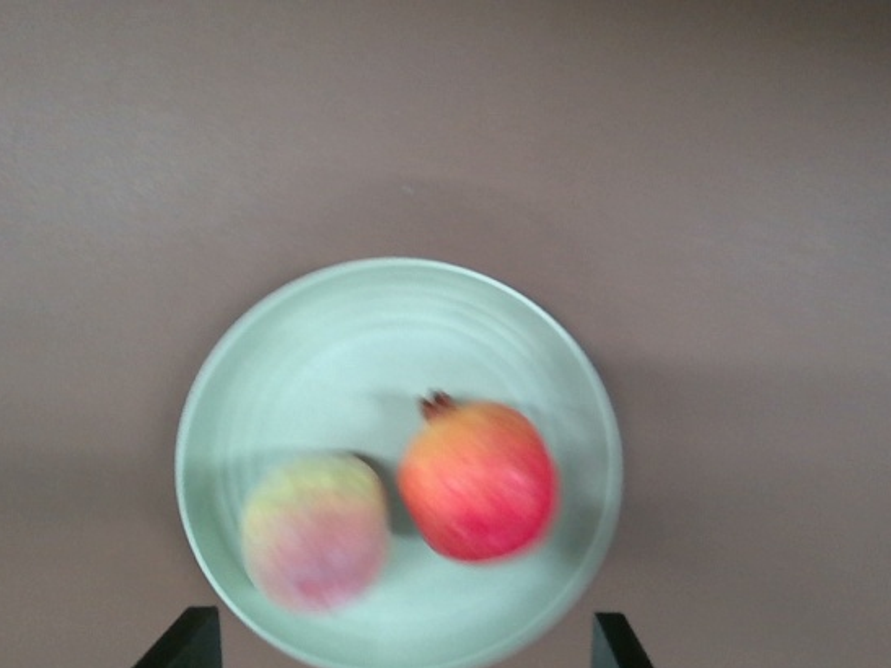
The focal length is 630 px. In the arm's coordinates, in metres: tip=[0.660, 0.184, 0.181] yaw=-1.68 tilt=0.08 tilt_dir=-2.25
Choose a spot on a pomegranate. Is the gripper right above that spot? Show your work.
Pomegranate: at (476, 471)
Where the gripper would land: (408, 476)
Gap right in the picture ≈ 0.029 m
Gap up in the picture ≈ 0.006 m
Picture right, in the arm's axes = (cos(yaw), sin(yaw)) = (cos(-1.68), sin(-1.68)) = (-0.109, -0.994)
Picture up, in the arm's axes = (-sin(yaw), cos(yaw)) = (0.994, -0.109)
Move = gap right × picture right + gap up × picture up = 0.029 × (-0.109, -0.994) + 0.006 × (0.994, -0.109) = (0.003, -0.029) m
Goal = tip + move = (0.660, 0.184) + (0.003, -0.029) = (0.663, 0.155) m
Length of the move = √(0.003² + (-0.029)²) = 0.029 m
Lined up (within 0.02 m)? 0.029 ≥ 0.02, so no
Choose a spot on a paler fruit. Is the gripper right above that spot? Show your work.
Paler fruit: at (313, 533)
Where the gripper would land: (408, 476)
Gap right in the picture ≈ -0.044 m
Gap up in the picture ≈ -0.022 m
Picture right, in the arm's axes = (cos(yaw), sin(yaw)) = (cos(-1.68), sin(-1.68)) = (-0.109, -0.994)
Picture up, in the arm's axes = (-sin(yaw), cos(yaw)) = (0.994, -0.109)
Move = gap right × picture right + gap up × picture up = -0.044 × (-0.109, -0.994) + (-0.022) × (0.994, -0.109) = (-0.017, 0.046) m
Goal = tip + move = (0.660, 0.184) + (-0.017, 0.046) = (0.643, 0.230) m
Length of the move = √((-0.017)² + 0.046²) = 0.049 m
Lined up (within 0.02 m)? 0.049 ≥ 0.02, so no
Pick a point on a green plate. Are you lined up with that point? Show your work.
Green plate: at (324, 367)
Where the gripper would land: (408, 476)
Gap right in the picture ≈ -0.042 m
Gap up in the picture ≈ 0.047 m
Picture right, in the arm's axes = (cos(yaw), sin(yaw)) = (cos(-1.68), sin(-1.68)) = (-0.109, -0.994)
Picture up, in the arm's axes = (-sin(yaw), cos(yaw)) = (0.994, -0.109)
Move = gap right × picture right + gap up × picture up = -0.042 × (-0.109, -0.994) + 0.047 × (0.994, -0.109) = (0.051, 0.037) m
Goal = tip + move = (0.660, 0.184) + (0.051, 0.037) = (0.711, 0.221) m
Length of the move = √(0.051² + 0.037²) = 0.063 m
Lined up (within 0.02 m)? 0.063 ≥ 0.02, so no
